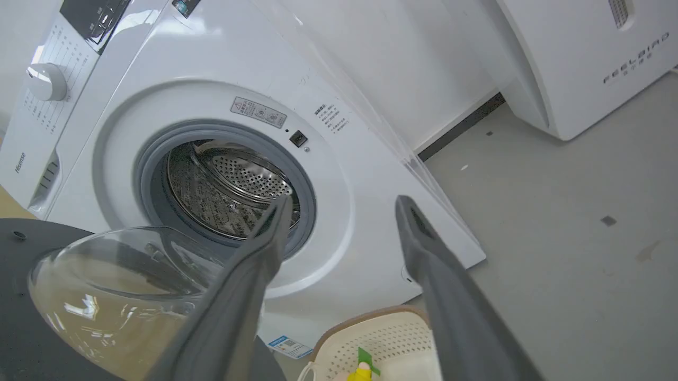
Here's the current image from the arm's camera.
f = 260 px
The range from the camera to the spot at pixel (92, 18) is 33 centimetres.
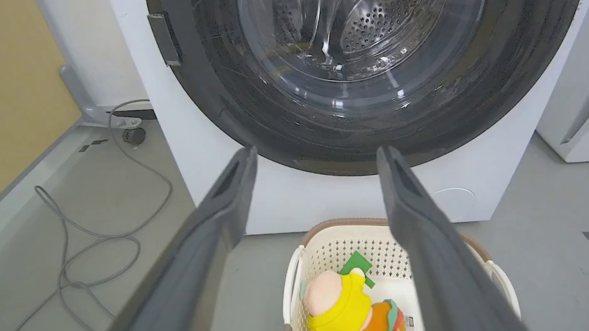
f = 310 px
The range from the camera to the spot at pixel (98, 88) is 104 centimetres.
